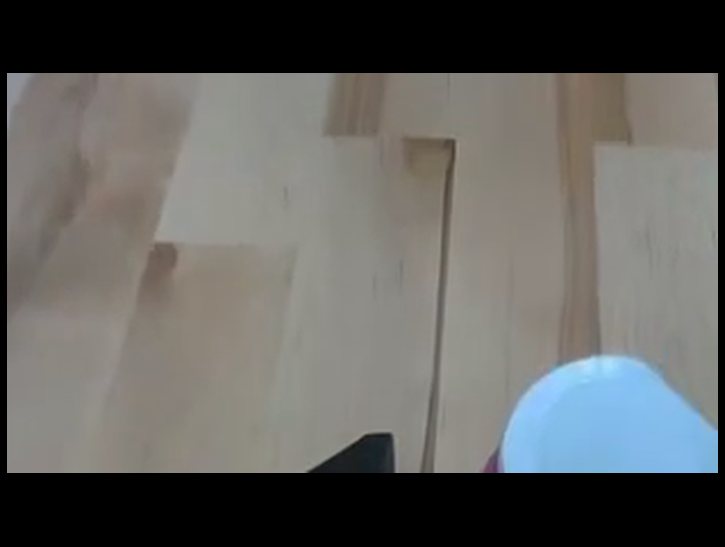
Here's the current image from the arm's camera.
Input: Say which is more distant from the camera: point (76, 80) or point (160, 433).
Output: point (76, 80)
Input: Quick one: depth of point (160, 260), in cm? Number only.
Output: 22.8
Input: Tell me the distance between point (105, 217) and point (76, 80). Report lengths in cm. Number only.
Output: 6.2
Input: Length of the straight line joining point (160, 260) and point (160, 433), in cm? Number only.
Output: 5.4
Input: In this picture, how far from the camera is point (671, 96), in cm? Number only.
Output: 24.0
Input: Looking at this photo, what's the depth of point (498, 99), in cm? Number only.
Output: 24.8
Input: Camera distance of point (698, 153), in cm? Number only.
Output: 22.6
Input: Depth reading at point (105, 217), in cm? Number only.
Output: 23.9
